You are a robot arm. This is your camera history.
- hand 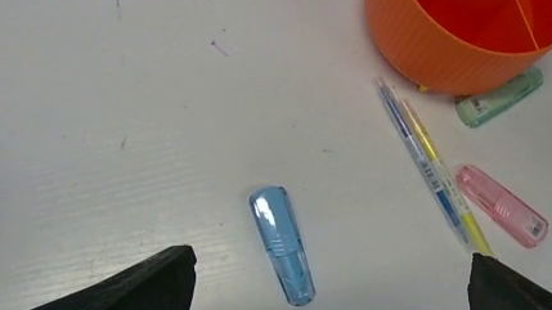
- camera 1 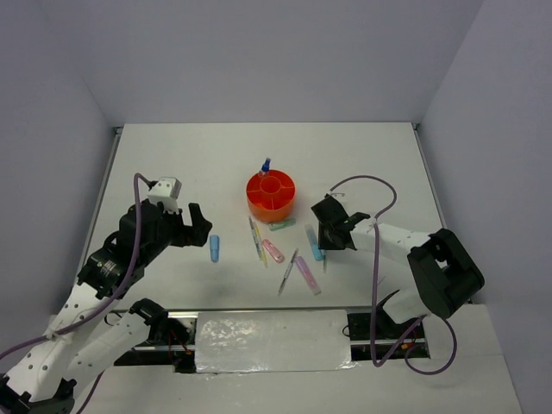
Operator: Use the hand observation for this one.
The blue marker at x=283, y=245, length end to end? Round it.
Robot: roughly 9 cm
